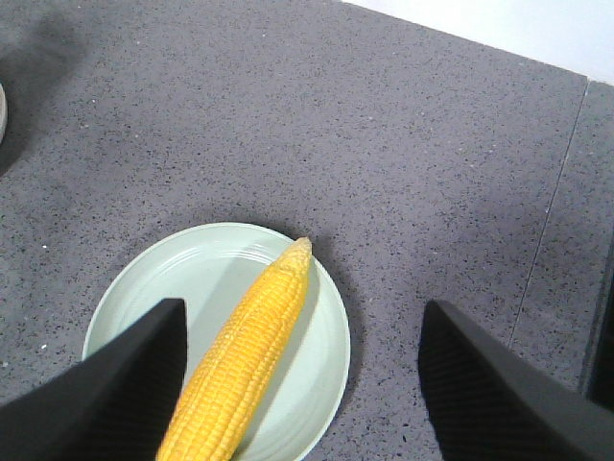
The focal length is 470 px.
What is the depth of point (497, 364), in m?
0.09
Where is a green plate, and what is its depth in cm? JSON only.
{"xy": [205, 264], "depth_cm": 39.6}
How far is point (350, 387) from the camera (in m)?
0.36
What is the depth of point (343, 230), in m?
0.42
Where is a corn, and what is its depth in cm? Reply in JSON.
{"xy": [221, 398], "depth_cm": 31.0}
